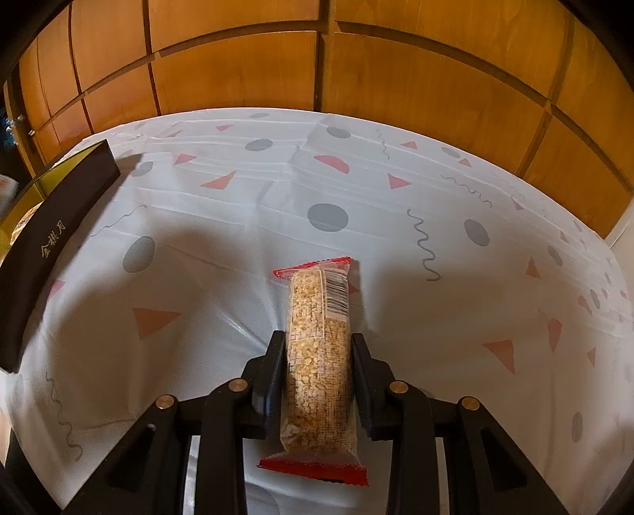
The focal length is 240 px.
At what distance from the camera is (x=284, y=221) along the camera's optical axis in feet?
0.56

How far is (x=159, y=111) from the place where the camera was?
1.242 feet

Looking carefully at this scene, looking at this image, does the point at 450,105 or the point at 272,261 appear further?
the point at 450,105

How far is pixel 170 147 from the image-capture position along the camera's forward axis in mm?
243

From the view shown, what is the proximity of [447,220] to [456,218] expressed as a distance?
1.4 centimetres

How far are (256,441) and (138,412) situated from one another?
6.6 cm

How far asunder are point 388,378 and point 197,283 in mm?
118

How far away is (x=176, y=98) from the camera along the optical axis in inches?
13.77

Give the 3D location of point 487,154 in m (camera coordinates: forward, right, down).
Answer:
(0.304, 0.298, -0.212)

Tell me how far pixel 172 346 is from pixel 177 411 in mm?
60

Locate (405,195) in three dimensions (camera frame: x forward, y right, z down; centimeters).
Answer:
(20.3, 8.2, -7.5)

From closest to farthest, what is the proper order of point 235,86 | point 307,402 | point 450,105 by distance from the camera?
point 307,402
point 450,105
point 235,86

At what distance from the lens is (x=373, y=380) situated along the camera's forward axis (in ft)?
0.28

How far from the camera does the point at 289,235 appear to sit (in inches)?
6.43

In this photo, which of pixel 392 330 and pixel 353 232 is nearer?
pixel 392 330

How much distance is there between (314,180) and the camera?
20.3cm

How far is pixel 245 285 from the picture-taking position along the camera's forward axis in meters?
0.14

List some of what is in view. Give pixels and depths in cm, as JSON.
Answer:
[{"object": "white tablecloth", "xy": [245, 190], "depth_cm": 18.8}]
